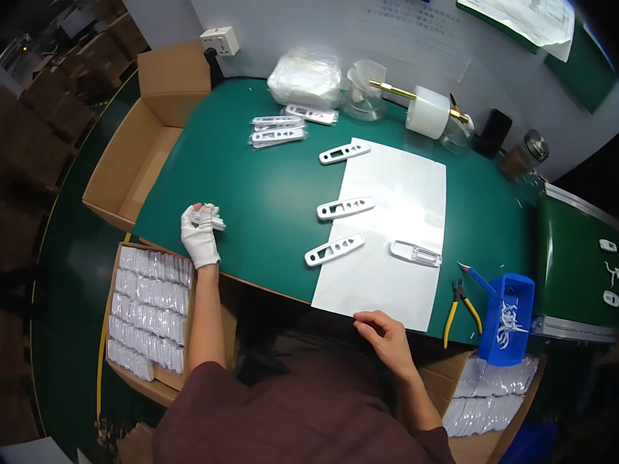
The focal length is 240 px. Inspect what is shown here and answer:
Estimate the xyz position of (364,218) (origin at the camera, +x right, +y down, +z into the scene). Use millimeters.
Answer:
(112, -28, 476)

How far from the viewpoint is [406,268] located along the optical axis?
1.468 feet

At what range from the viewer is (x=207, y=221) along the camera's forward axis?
16.31 inches

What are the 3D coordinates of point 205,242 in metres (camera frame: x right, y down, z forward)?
(-0.192, 0.019, 0.412)

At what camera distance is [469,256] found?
456 millimetres

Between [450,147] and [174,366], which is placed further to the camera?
[450,147]

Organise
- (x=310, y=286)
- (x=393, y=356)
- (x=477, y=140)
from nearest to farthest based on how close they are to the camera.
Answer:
(x=393, y=356) → (x=310, y=286) → (x=477, y=140)

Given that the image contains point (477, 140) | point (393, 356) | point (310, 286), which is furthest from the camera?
point (477, 140)

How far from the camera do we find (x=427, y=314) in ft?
1.39

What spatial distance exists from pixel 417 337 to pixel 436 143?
1.675ft

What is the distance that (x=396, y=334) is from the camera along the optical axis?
0.35 metres

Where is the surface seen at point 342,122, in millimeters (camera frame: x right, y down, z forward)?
(87, -278, 552)

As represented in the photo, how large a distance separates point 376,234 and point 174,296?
1.656 feet

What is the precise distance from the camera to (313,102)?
0.56m

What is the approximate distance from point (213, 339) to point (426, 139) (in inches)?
26.55

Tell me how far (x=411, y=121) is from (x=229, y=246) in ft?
1.63

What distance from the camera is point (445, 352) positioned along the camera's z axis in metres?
0.48

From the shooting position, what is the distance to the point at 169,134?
2.882 feet

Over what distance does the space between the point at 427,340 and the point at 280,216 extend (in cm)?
49.2

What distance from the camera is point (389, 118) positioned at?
1.797 feet

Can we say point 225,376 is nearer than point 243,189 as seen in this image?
Yes

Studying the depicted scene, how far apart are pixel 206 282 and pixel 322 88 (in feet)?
1.65

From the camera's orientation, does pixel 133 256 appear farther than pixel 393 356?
Yes
